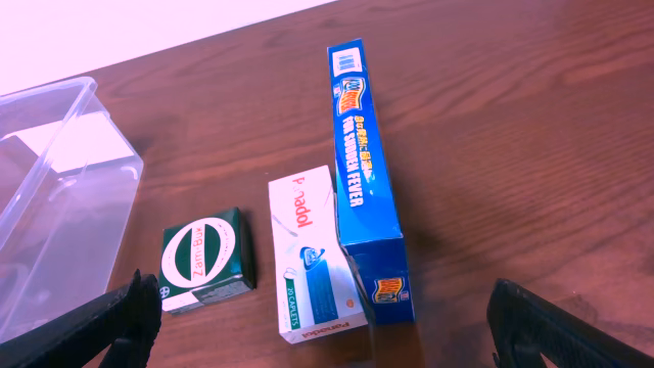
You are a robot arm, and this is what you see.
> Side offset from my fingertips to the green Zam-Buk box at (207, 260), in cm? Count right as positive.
-8.2
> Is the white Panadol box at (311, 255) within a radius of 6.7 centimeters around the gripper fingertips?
No.
